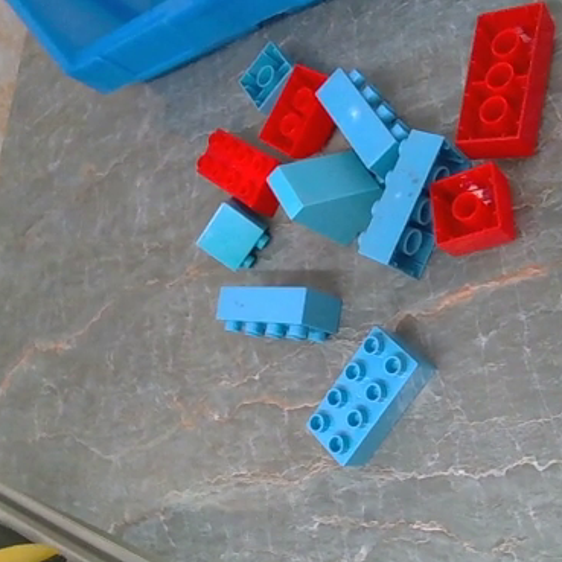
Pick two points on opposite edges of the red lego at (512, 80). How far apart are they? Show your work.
Physical span ≈ 3.6 cm
Opposite edges: (468, 73), (546, 86)
Span in the image = sqrt((546 - 468)^2 + (86 - 73)^2) = 79 px
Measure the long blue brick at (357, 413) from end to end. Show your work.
Physical span ≈ 6.6 cm
Opposite edges: (330, 452), (406, 346)
Span in the image = sqrt((406 - 330)^2 + (452 - 346)^2) = 130 px
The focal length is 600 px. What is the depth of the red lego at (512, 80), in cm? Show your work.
Distance from the camera = focal length * physical span / span in the image = 600 * 3.6 / 79 = 27.3 cm
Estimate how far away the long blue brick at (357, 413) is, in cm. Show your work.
Distance from the camera = focal length * physical span / span in the image = 600 * 6.6 / 130 = 30.5 cm
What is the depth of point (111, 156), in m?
0.481
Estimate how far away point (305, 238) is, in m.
0.349
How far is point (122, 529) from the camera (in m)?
0.404
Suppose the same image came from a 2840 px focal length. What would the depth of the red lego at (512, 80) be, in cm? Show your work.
Distance from the camera = focal length * physical span / span in the image = 2840 * 3.6 / 79 = 129.4 cm
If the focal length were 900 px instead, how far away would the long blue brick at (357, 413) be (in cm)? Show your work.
Distance from the camera = focal length * physical span / span in the image = 900 * 6.6 / 130 = 45.7 cm
